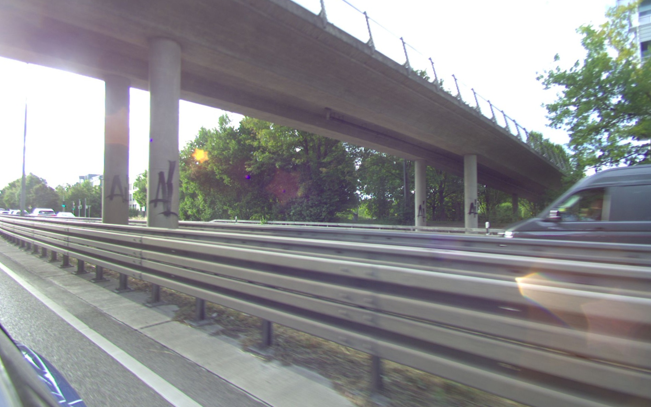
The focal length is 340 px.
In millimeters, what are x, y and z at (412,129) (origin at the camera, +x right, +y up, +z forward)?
(3419, 2860, 13587)

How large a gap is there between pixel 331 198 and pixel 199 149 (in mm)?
18001

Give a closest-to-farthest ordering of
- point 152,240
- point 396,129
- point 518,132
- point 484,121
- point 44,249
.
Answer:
point 152,240
point 44,249
point 396,129
point 484,121
point 518,132

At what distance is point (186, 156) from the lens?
34782 millimetres

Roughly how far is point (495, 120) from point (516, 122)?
3723 mm

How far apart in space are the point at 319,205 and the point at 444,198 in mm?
15466

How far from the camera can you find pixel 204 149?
1260 inches

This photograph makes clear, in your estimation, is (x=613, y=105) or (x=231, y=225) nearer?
(x=231, y=225)

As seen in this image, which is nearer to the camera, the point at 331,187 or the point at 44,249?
the point at 44,249

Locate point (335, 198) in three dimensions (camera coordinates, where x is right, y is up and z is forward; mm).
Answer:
(711, 369, 24555)

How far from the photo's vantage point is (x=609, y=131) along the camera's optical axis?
21.4 metres

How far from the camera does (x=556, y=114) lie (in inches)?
804

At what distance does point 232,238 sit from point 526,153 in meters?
18.6

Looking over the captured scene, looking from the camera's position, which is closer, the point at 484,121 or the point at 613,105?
the point at 484,121

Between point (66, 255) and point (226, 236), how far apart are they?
15.8 ft

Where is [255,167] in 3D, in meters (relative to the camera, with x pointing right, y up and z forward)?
(-5.38, 2.67, 26.35)

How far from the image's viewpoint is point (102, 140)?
867cm

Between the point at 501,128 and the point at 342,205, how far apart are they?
1212cm

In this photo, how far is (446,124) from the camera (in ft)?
46.9

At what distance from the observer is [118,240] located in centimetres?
548

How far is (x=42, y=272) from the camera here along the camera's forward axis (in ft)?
26.0

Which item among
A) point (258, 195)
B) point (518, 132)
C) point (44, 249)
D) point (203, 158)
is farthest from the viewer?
point (203, 158)

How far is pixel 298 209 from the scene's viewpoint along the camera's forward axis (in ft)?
84.4
